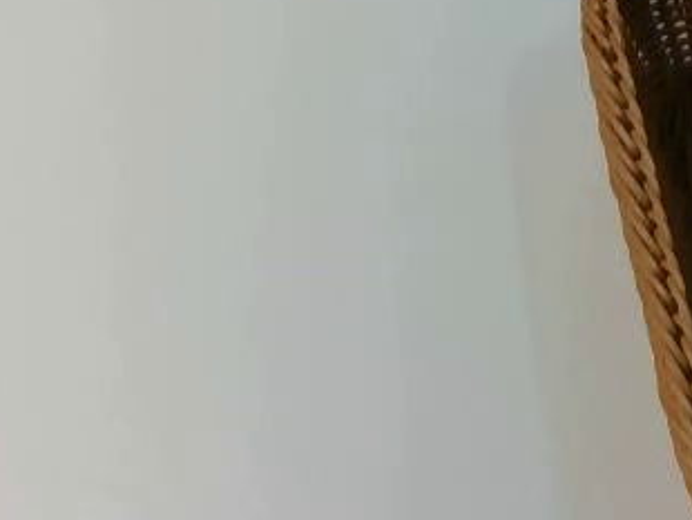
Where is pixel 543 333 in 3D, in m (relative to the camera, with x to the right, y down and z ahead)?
(0.075, 0.028, 0.513)

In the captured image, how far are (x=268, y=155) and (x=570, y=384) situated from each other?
0.586 ft

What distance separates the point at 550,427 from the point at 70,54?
1.016ft

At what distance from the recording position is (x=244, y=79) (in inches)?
24.99

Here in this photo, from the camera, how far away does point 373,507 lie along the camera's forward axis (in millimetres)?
470

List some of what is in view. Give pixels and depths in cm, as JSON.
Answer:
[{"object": "white table", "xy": [168, 277], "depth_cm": 55.4}]

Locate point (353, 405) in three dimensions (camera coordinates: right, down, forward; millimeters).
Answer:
(3, 53, 501)

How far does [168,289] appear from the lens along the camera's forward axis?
1.804 ft

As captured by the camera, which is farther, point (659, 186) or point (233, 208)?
point (233, 208)

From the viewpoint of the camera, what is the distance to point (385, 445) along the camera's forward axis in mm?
487

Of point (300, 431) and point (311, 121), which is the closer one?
point (300, 431)

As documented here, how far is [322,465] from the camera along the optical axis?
0.485 m

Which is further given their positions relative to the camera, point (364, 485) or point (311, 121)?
point (311, 121)

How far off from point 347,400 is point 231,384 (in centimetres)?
4.5

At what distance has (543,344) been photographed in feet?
1.673

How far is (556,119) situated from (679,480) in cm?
19.1

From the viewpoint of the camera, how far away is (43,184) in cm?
60.0

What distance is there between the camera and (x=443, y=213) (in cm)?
56.3
